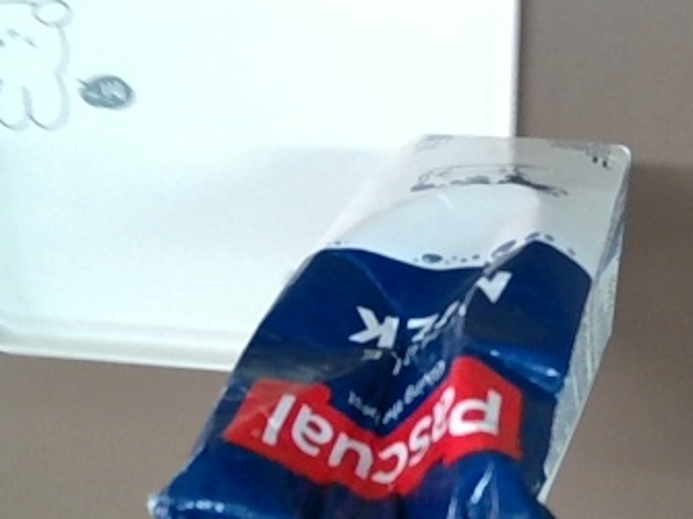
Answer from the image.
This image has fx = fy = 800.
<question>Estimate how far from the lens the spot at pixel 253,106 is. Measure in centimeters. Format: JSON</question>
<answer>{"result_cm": 39.8}</answer>
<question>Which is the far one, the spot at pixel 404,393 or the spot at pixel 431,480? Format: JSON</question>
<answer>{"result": "spot at pixel 404,393"}</answer>
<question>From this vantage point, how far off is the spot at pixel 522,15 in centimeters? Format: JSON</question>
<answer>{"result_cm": 34.9}</answer>
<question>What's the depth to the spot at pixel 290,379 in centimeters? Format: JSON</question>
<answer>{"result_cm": 13.3}</answer>
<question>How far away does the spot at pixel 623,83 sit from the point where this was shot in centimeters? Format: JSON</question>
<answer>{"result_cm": 34.5}</answer>
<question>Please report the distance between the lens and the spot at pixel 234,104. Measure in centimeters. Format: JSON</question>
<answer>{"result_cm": 40.0}</answer>
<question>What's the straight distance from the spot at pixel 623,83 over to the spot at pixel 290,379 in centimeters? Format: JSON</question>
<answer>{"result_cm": 26.8}</answer>
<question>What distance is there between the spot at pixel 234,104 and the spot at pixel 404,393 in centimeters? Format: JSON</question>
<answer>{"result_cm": 29.2}</answer>
